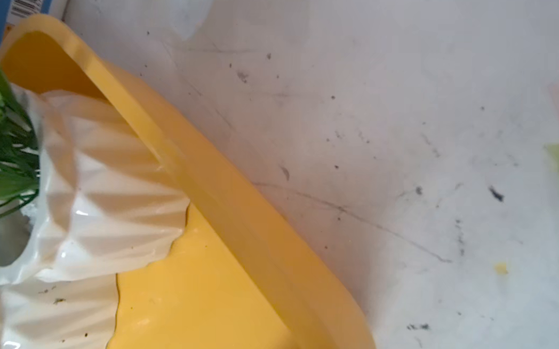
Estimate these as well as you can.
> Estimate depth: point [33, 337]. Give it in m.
~0.170 m
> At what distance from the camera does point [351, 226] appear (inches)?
~6.8 in
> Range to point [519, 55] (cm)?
~15.0 cm
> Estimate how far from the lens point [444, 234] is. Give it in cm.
~16.0 cm
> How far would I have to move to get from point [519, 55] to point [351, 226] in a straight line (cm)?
~8.8 cm
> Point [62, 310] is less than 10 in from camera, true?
Yes
